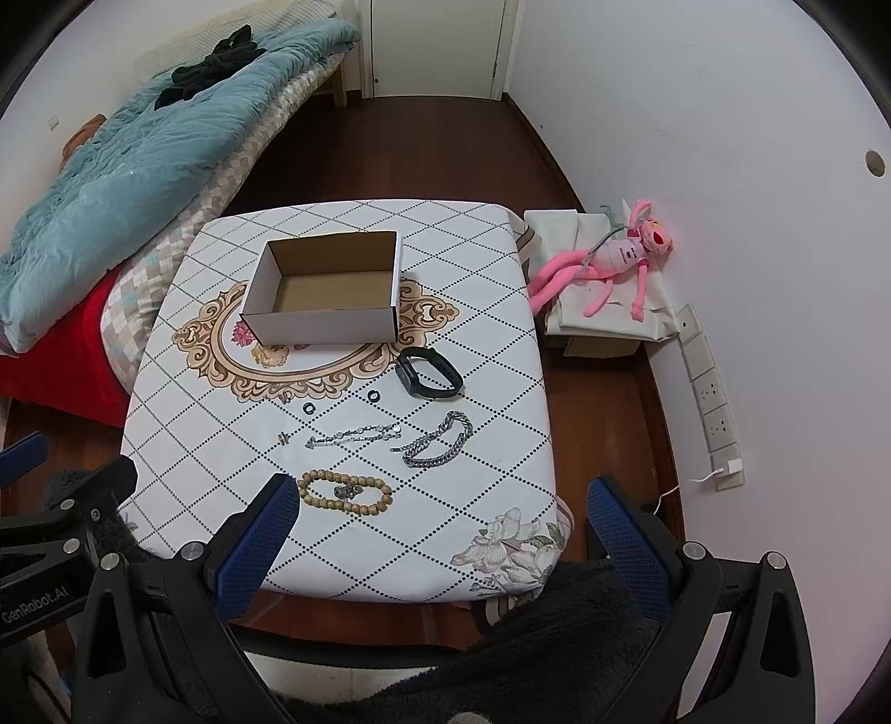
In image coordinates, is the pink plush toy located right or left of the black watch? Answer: right
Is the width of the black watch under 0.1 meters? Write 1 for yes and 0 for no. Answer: 1
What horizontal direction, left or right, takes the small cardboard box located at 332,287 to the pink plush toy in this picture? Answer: right
